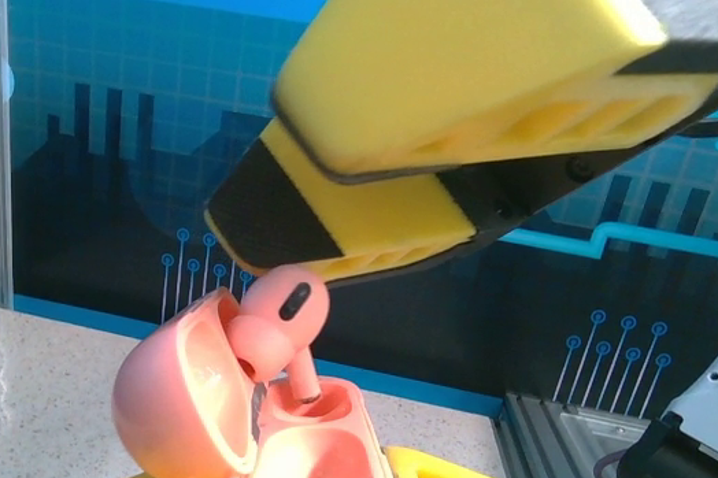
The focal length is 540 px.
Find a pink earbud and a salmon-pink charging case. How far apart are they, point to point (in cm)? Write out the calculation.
Pink earbud: at (285, 306), depth ≈ 9.2 cm
Salmon-pink charging case: at (181, 388), depth ≈ 6.0 cm
Offset across the image ≈ 1.3 cm
Depth offset = 9.2 - 6.0 = 3.2 cm
Distance = sqrt(offset across the image^2 + depth offset^2) = sqrt(1.3^2 + 3.2^2) = 3.5 cm
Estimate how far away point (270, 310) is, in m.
0.092
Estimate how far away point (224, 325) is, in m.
0.094
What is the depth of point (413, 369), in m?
0.711
